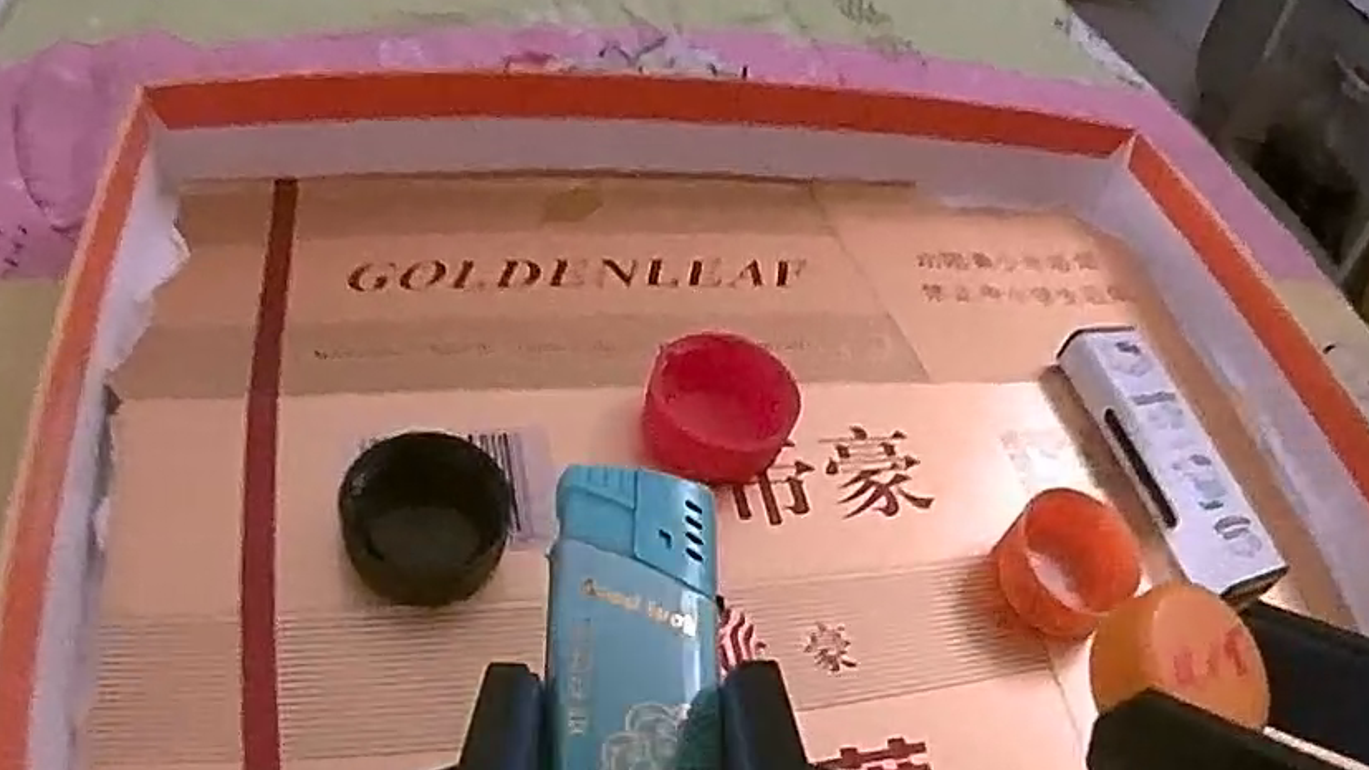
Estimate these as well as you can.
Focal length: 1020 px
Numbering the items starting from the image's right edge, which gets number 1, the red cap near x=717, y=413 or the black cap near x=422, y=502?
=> The red cap
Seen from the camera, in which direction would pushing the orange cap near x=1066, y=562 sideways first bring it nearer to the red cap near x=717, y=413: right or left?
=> Left
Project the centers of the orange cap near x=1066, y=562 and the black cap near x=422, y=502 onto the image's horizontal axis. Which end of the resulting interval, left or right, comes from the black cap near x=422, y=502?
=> Left
